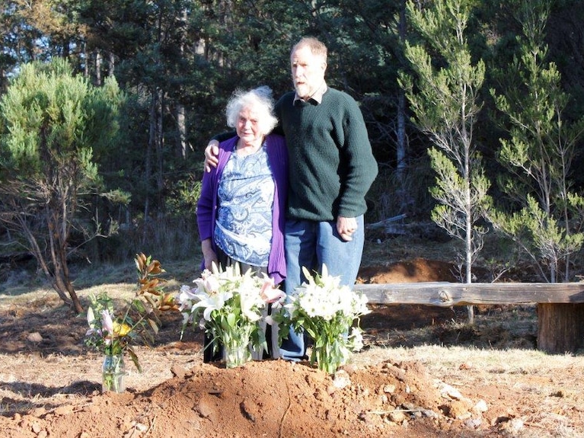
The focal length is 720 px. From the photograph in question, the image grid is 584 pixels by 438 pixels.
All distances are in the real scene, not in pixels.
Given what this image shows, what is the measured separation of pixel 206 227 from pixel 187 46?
16.8 metres

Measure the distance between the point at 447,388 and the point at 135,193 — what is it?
1401 centimetres

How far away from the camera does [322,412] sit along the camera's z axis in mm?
3074

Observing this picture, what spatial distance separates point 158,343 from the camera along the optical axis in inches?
320

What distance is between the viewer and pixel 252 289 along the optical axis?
336 cm

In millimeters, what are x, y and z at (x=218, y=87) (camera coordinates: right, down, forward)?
(-1796, -3185, 17585)

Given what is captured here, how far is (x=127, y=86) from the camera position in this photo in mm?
18359

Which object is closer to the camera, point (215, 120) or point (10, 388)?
point (10, 388)

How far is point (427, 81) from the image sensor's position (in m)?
7.51

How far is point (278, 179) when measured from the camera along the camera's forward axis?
148 inches

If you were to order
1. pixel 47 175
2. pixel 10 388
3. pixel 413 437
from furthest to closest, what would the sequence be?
1. pixel 47 175
2. pixel 10 388
3. pixel 413 437

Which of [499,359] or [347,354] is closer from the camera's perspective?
[347,354]

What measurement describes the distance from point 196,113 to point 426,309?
11.3 meters

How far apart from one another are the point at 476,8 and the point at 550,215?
5.01 m

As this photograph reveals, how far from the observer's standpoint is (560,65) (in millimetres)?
10728

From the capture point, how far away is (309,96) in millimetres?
3668

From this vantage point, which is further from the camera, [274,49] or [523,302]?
[274,49]

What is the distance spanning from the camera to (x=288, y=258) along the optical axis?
378cm

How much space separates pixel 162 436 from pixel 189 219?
12.9m

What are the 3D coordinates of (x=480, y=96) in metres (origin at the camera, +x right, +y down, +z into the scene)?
(3.09, -2.01, 11.86)

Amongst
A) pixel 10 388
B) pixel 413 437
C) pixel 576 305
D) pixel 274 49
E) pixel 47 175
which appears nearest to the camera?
pixel 413 437

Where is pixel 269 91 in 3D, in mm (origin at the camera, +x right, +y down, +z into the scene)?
(-122, -679, 3858)

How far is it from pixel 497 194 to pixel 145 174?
9063 mm
